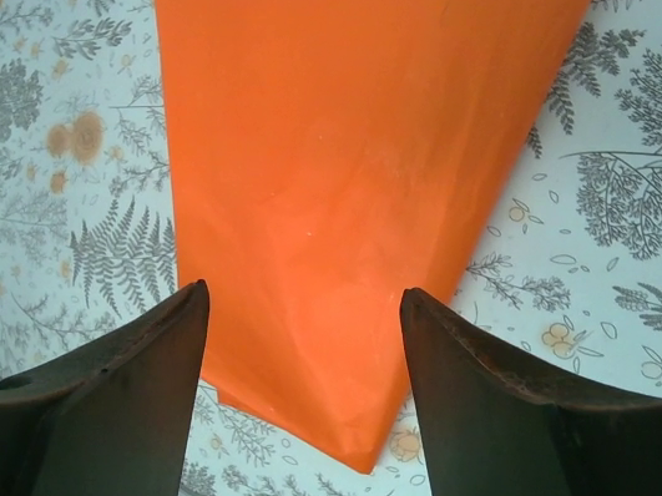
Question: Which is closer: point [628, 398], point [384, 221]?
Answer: point [628, 398]

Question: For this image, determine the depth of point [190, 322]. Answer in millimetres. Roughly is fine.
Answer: 125 mm

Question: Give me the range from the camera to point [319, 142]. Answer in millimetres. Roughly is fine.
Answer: 263 mm

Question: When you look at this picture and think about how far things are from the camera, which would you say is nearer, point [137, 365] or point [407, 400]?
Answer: point [137, 365]

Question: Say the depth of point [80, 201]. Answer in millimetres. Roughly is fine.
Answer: 424 mm

